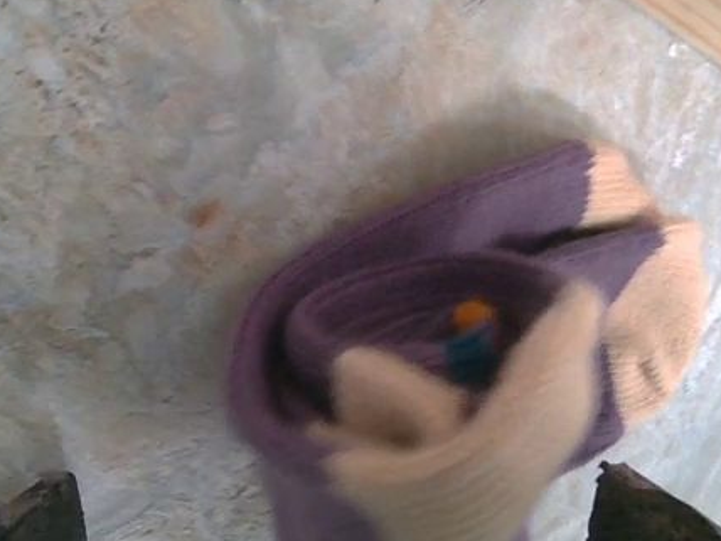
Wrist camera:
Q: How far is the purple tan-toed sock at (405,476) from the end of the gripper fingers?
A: 1.4 centimeters
